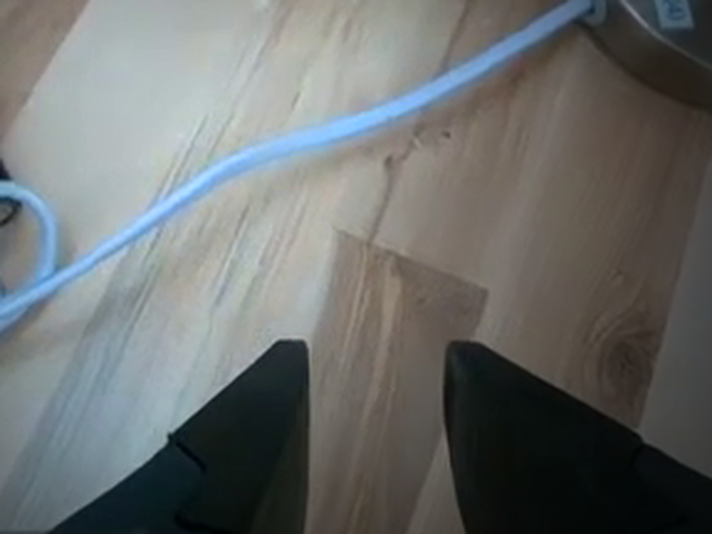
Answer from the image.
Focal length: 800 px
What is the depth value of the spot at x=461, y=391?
4 inches
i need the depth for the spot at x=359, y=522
7 inches
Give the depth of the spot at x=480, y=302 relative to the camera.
8 inches
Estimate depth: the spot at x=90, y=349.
7 inches
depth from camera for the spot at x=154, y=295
8 inches
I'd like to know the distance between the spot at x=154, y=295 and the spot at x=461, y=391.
5 inches
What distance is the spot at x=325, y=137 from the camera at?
8 inches
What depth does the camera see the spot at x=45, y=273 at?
7 inches
